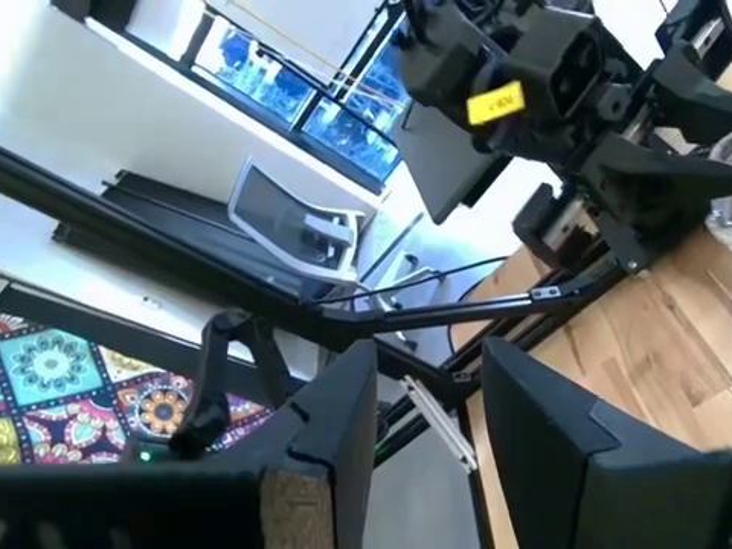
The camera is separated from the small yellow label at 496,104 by three hundred twenty-one millimetres.
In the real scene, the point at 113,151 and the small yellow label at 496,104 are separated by three thousand seven hundred sixty-seven millimetres, point to point.
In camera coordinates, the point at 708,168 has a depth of two hundred forty millimetres.
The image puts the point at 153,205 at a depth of three thousand four hundred twenty-nine millimetres.
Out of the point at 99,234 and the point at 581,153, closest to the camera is the point at 581,153.
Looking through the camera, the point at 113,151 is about three thousand five hundred thirteen millimetres away.
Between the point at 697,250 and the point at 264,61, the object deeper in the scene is the point at 264,61.
